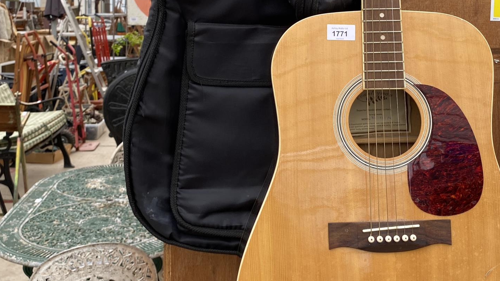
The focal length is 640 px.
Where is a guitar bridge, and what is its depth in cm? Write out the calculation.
Location: (389, 234)
Edge pixels: (328, 236), (450, 234)
Apparent size = sqrt((450 - 328)^2 + (236 - 234)^2) = 122 px
Physical size ≈ 16.5 cm
Depth = focal length * physical size / apparent size = 640 * 16.5 / 122 = 86.6 cm
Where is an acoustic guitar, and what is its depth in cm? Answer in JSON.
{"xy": [383, 172], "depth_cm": 88.3}
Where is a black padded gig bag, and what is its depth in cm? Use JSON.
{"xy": [239, 7], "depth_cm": 97.8}
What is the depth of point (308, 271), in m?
0.859
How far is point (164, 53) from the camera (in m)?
0.970
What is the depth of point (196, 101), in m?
0.971
